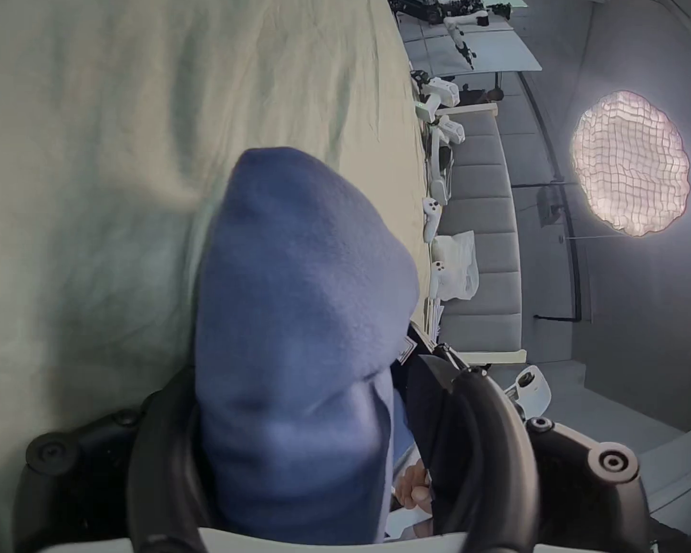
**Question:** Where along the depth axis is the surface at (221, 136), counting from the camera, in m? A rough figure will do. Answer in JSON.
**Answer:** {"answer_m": 0.08}

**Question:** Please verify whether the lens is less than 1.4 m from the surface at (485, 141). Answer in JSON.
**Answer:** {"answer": true}

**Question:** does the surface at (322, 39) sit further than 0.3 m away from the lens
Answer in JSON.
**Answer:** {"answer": false}

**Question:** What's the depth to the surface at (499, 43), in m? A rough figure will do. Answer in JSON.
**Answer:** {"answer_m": 1.94}

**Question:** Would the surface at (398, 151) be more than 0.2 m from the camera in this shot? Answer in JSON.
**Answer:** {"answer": true}

